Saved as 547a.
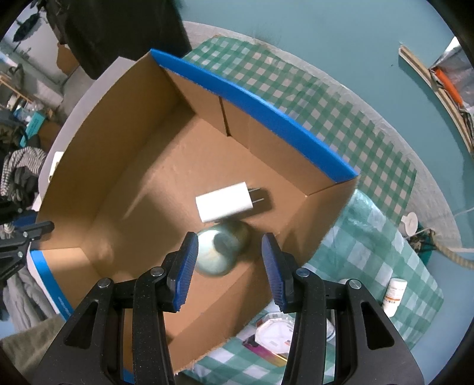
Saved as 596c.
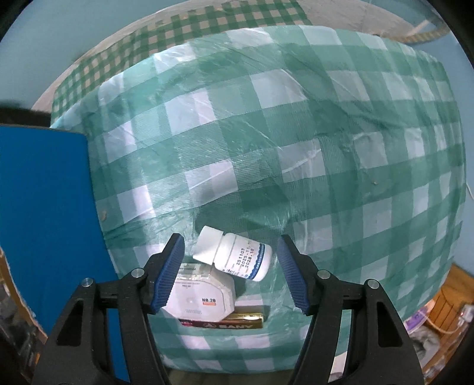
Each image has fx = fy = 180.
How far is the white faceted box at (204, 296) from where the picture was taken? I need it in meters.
0.121 m
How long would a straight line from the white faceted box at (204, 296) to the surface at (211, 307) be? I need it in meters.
0.012 m
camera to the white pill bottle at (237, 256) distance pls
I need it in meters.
0.108 m
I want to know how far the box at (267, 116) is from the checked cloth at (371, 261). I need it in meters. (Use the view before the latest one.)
0.235 m
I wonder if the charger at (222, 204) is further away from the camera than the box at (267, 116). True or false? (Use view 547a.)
True
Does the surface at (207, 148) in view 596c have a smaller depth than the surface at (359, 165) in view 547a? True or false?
True
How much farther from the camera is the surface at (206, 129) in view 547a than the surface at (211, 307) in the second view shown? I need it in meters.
0.110 m
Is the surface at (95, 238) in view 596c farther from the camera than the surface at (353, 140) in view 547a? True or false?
False
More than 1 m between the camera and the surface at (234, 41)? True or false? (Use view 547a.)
False
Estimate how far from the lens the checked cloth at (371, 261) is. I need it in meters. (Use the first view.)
0.184 m
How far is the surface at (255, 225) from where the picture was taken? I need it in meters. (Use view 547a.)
0.208 m
